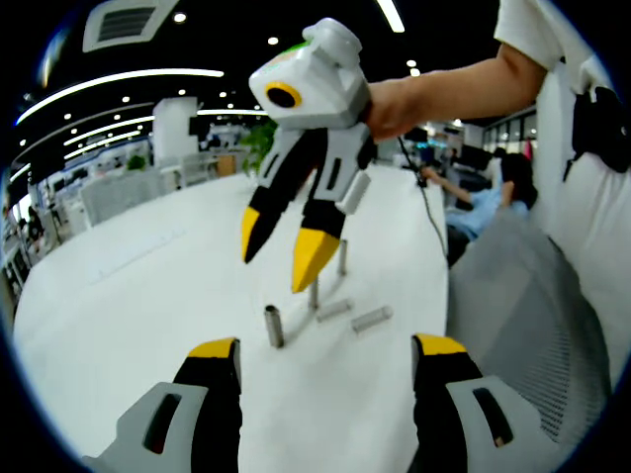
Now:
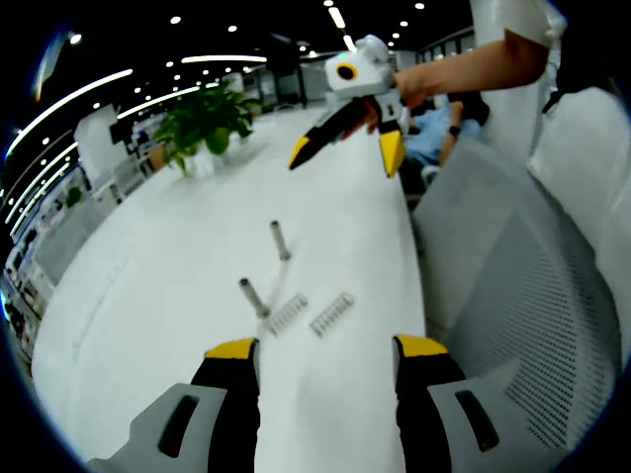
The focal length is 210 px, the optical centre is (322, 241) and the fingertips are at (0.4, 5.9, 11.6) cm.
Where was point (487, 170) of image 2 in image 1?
[512, 236]
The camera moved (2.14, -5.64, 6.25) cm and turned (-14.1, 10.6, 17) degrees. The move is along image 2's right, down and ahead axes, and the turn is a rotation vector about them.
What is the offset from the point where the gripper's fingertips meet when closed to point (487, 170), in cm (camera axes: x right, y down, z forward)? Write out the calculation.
Same point in image 1: (512, 236)
Lens distortion: too large to triangulate
Estimated depth ~ 17.9 cm
Right of the camera ~ 19.3 cm
Down from the camera ~ -8.3 cm
From the fingertips = (right, down, depth) - fingertips = (19.3, -8.3, 17.9) - (0.4, 5.9, 11.6) = (18.9, -14.2, 6.3) cm
Would the fingertips close on that exact spot? no
